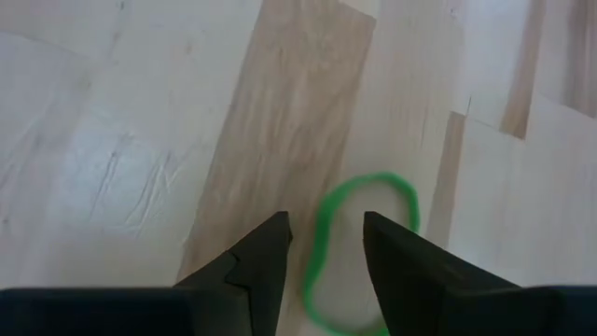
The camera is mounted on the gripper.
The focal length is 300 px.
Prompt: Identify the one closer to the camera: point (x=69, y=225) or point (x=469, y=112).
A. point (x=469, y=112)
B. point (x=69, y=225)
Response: B.

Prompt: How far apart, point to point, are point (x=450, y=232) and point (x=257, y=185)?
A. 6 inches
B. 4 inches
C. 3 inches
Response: C.

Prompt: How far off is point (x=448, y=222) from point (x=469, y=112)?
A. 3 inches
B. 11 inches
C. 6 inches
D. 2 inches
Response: D.

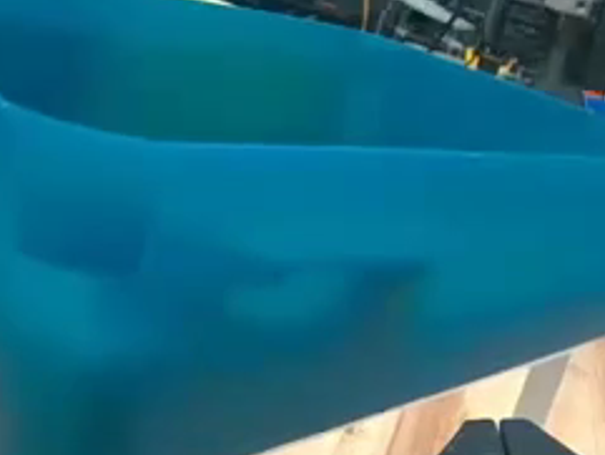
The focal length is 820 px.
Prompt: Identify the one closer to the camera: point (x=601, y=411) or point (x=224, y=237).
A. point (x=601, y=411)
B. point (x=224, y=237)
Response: B.

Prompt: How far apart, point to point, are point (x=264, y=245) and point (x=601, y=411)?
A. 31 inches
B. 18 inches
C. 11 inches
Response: B.

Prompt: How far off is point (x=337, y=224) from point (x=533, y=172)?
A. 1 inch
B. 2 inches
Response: B.

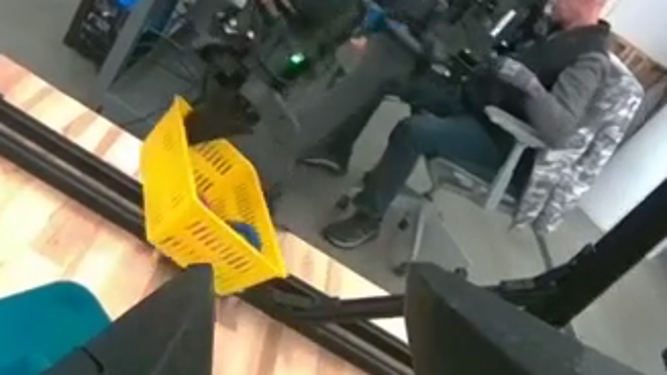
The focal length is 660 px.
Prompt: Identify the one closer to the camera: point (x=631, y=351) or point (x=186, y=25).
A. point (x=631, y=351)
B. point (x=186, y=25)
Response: B.

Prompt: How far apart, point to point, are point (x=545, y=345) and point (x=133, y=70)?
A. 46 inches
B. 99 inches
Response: B.

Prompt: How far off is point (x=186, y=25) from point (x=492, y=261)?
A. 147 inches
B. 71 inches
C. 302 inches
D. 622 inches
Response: B.

